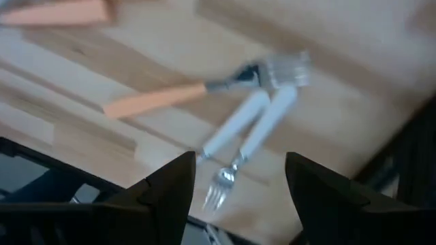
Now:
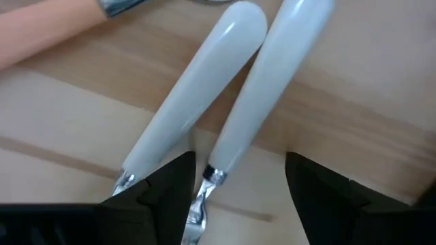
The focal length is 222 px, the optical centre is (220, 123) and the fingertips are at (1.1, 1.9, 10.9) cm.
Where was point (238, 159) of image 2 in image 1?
[253, 152]
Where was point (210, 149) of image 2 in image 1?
[240, 145]
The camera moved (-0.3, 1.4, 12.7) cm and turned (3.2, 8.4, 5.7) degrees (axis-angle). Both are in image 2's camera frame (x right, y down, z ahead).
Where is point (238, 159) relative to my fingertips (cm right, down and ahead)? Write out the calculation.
Match in image 1: (253, 152)
Lens distortion: too large to triangulate
Depth by eye ≈ 10.8 cm
Right of the camera = (x − centre x) × depth ÷ focal length = (238 − 220) × 10.8 ÷ 222 = 0.9 cm
Down from the camera = (y − centre y) × depth ÷ focal length = (159 − 123) × 10.8 ÷ 222 = 1.8 cm
From the fingertips = (right, down, depth) − fingertips = (0.9, 1.8, 10.8) − (1.1, 1.9, 10.9) = (-0.2, -0.1, -0.1) cm
Is that point where the fingertips would close? yes
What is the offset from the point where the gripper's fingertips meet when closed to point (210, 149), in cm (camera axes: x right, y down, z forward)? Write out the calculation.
Match in image 1: (240, 145)
Lens distortion: small
Corrected for the turn = (240, 145) rotated by (-3.2, -8.4, -5.7) degrees = (210, 157)
Parallax in y = 157 − 149 = 8 px, too small to triangulate
Depth by eye ≈ 11.0 cm
Right of the camera = (x − centre x) × depth ÷ focal length = (210 − 220) × 11.0 ÷ 222 = -0.5 cm
Down from the camera = (y − centre y) × depth ÷ focal length = (149 − 123) × 11.0 ÷ 222 = 1.3 cm
From the fingertips = (right, down, depth) − fingertips = (-0.5, 1.3, 11.0) − (1.1, 1.9, 10.9) = (-1.6, -0.6, 0.1) cm
Is that point where the fingertips would close? yes
